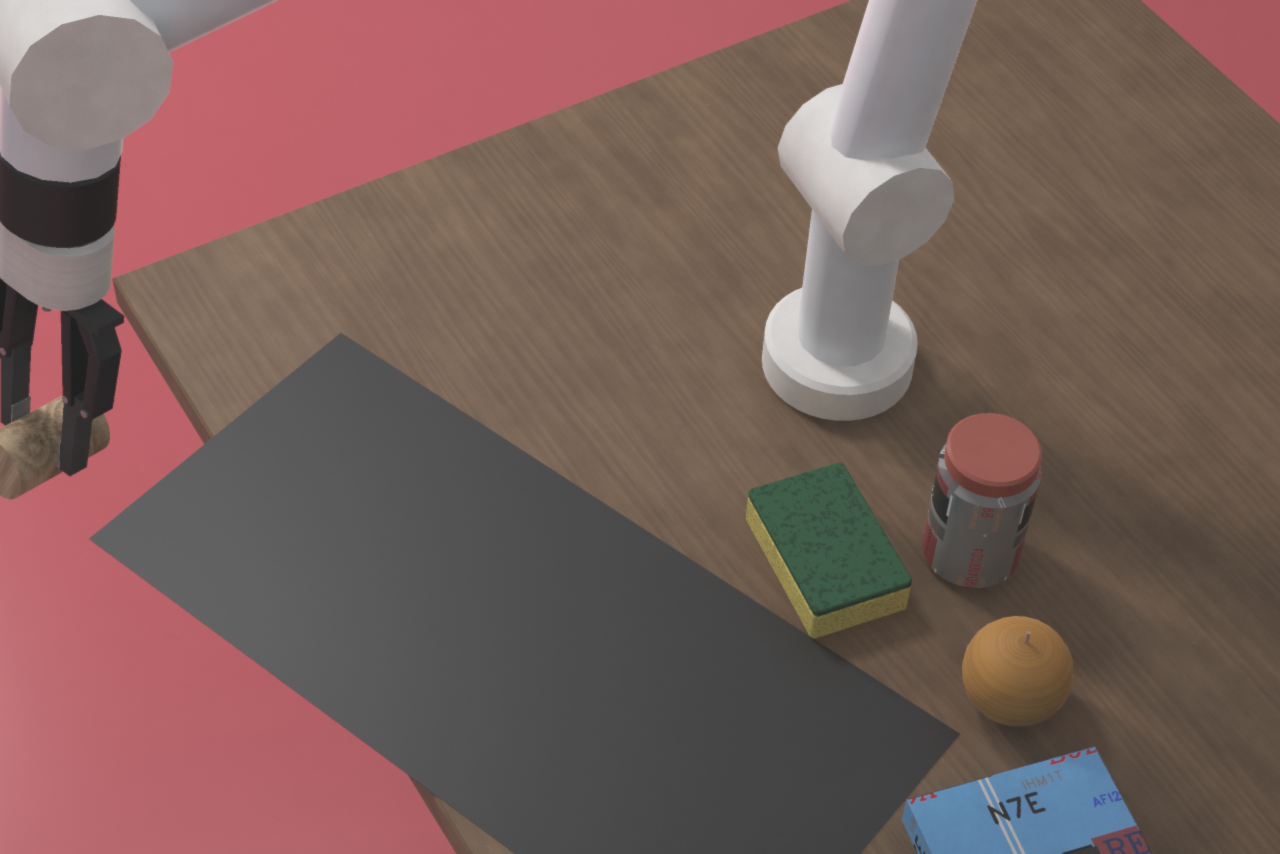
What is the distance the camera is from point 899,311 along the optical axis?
157.7 centimetres

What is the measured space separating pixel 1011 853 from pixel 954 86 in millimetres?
698

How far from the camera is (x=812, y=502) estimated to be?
146.9 cm

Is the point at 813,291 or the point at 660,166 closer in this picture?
the point at 813,291

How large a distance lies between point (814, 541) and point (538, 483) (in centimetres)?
19.3

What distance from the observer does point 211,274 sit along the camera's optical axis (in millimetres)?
1627

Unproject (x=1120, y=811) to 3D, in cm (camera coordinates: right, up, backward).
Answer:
(28.3, -22.7, -133.5)

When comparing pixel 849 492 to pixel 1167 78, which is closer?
pixel 849 492

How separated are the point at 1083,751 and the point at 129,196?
5.293 feet

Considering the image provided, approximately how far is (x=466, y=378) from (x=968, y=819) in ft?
1.561

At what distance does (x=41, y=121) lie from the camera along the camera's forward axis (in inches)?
42.99

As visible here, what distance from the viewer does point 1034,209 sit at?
5.567 feet

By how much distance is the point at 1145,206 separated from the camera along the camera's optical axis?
1.703 metres

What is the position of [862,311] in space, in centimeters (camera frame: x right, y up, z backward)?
(14.7, 7.6, -150.1)

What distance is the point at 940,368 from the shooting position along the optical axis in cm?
159.0

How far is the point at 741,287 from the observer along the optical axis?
1.635 m

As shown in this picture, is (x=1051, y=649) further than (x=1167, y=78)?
No
